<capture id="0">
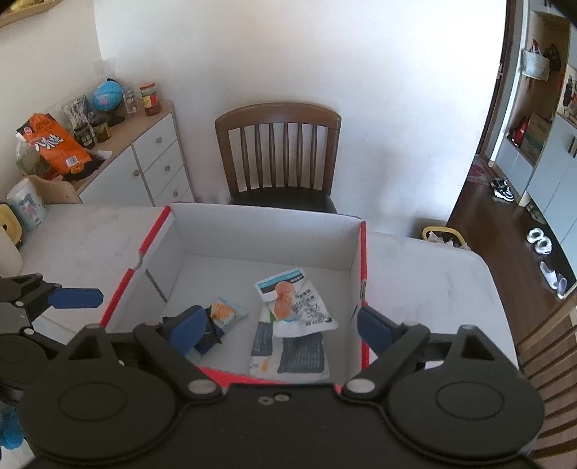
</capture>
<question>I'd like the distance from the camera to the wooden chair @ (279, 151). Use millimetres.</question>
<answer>1009 millimeters</answer>
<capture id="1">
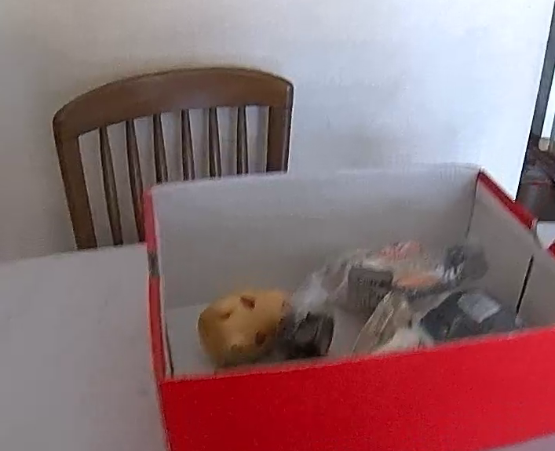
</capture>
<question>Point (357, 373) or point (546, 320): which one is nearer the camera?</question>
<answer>point (357, 373)</answer>
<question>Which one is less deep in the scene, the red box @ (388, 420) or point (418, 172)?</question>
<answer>the red box @ (388, 420)</answer>
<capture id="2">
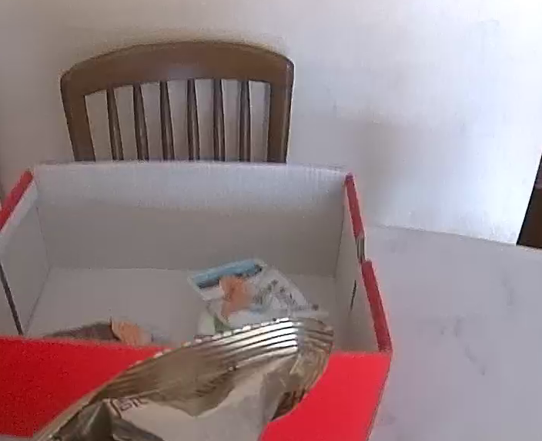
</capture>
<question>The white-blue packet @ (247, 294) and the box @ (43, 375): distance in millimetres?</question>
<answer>163 millimeters</answer>
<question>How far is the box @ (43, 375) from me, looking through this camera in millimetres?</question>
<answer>311 millimeters</answer>
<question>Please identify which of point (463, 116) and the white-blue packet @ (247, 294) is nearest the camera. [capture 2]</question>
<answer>the white-blue packet @ (247, 294)</answer>
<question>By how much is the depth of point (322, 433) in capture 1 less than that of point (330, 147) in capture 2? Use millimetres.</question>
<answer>967 millimeters</answer>
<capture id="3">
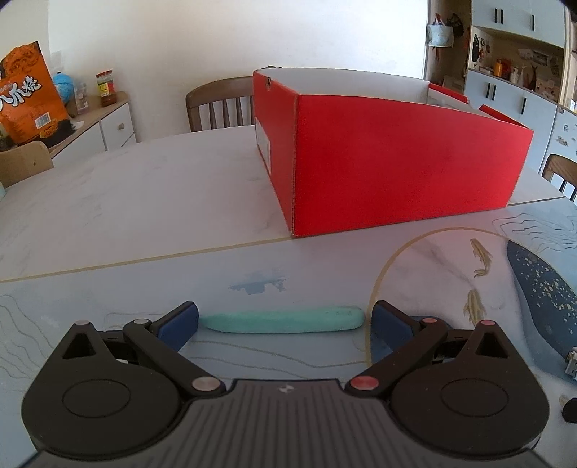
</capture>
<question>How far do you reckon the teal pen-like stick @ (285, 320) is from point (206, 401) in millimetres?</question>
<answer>94 millimeters</answer>
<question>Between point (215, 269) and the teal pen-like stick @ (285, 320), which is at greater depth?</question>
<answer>point (215, 269)</answer>
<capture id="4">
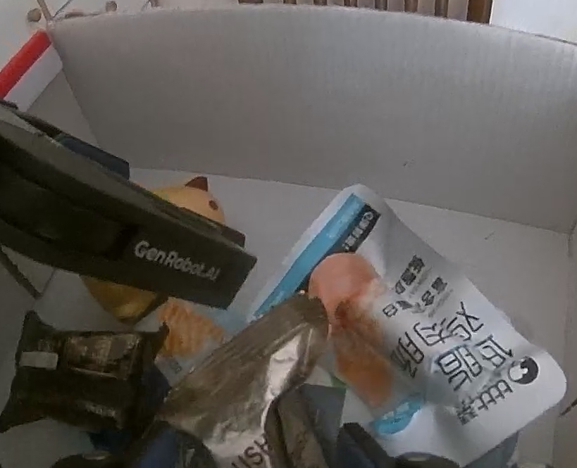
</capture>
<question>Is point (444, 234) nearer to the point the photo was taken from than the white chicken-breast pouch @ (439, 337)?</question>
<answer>no</answer>
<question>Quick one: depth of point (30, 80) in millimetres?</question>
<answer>229 millimeters</answer>
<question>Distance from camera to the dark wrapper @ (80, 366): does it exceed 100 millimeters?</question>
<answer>yes</answer>
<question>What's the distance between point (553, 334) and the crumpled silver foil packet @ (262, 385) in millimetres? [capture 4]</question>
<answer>143 millimeters</answer>
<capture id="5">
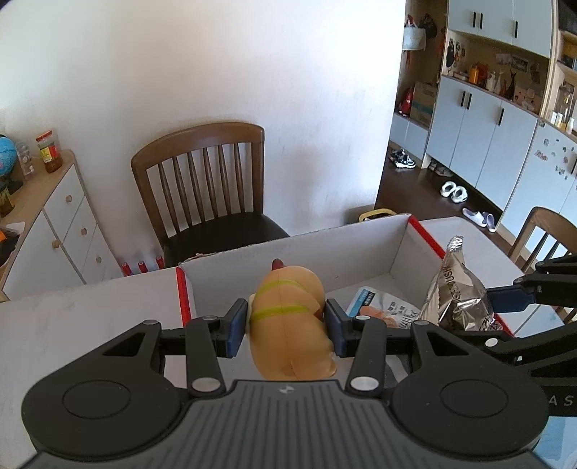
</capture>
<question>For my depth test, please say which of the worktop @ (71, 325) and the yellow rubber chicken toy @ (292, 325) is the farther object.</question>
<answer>the worktop</answer>
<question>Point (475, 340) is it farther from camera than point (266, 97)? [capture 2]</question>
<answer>no</answer>
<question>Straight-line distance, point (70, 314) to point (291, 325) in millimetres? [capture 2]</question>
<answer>367 millimeters</answer>
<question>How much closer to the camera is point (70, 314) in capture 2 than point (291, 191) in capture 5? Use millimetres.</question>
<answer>666 millimeters</answer>
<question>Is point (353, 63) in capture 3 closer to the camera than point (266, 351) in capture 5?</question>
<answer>no</answer>
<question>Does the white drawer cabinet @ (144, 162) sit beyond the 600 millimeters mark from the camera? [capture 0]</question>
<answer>yes</answer>
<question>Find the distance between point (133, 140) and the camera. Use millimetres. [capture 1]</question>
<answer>1083 millimeters</answer>
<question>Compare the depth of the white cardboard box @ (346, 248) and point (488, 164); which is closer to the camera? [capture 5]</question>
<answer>the white cardboard box @ (346, 248)</answer>
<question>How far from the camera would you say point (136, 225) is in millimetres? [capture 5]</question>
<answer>976 millimeters</answer>
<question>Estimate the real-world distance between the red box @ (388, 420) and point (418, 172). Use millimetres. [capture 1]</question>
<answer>234 millimeters</answer>
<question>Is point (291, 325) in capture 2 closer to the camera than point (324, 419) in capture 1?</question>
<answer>yes</answer>
